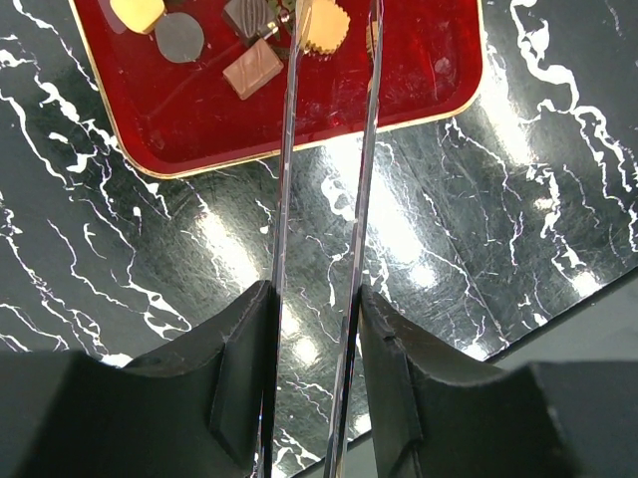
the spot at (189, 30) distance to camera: 23.1 cm.
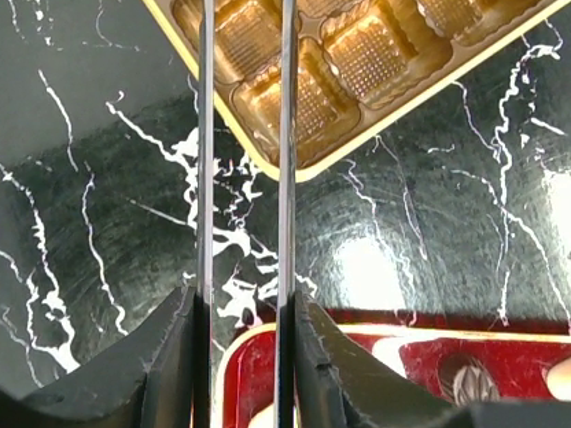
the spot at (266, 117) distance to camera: 26.2 cm.
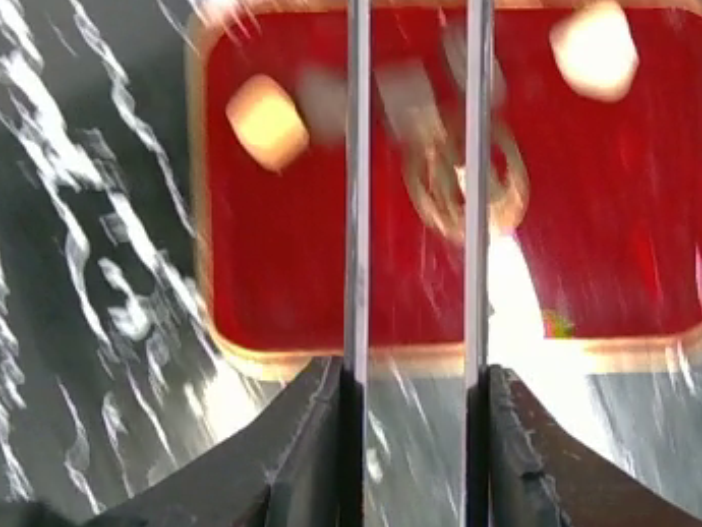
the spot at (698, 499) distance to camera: 36.6 cm.
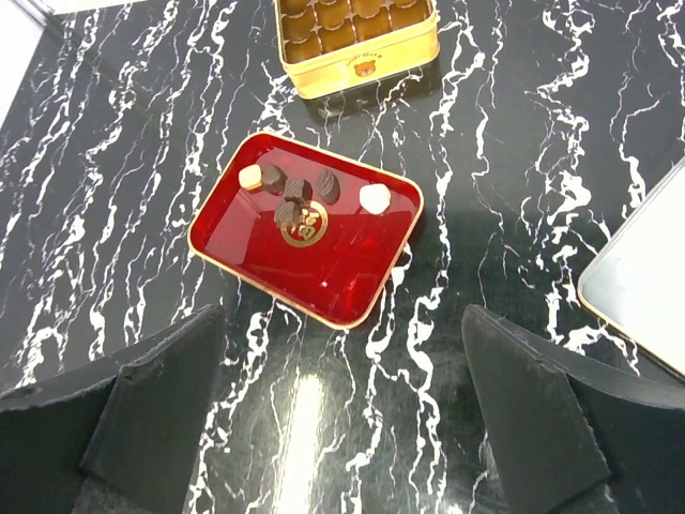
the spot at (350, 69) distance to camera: 48.7 cm.
